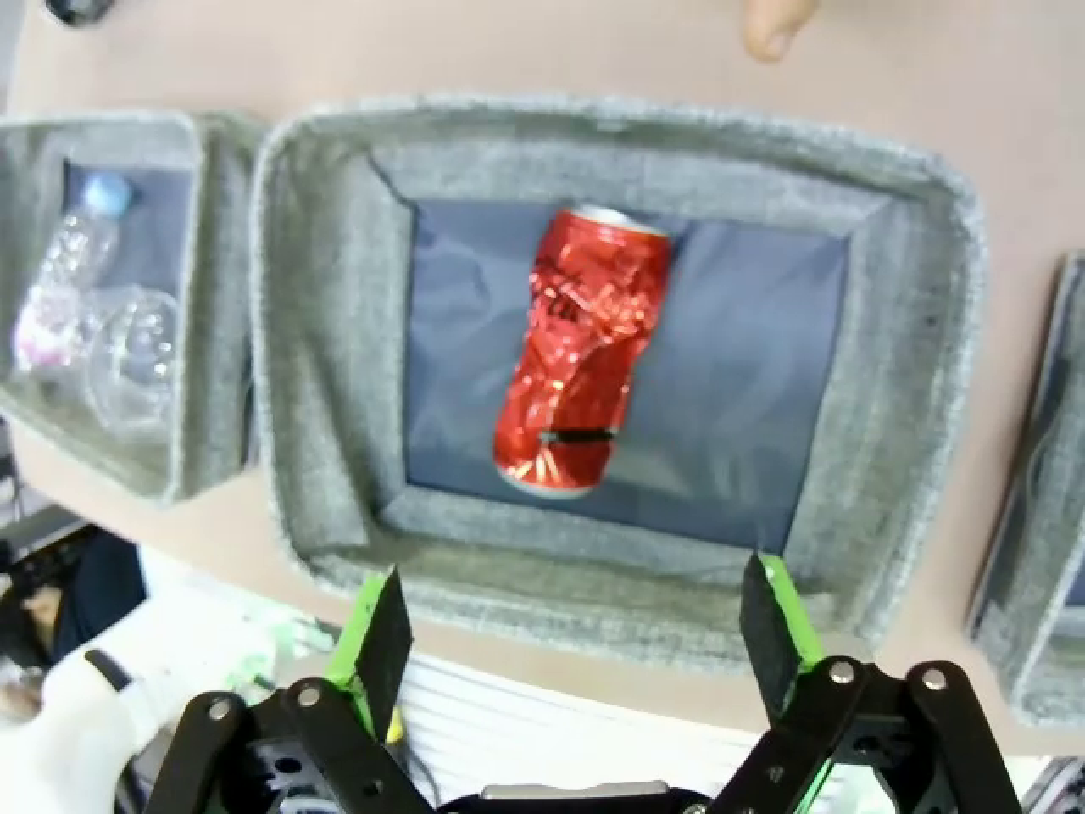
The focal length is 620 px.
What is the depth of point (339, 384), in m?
0.311
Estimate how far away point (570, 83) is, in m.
0.271
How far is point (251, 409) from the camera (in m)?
0.355
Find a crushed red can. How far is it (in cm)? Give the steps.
Location: (577, 348)
Edge pixels: (542, 490), (616, 217)
Apparent size = √((616 − 542)² + (490 − 217)²) = 283 px
Actual size ≈ 12.1 cm
Distance = focal length × actual size ÷ apparent size = 620 × 12.1 ÷ 283 = 26.5 cm
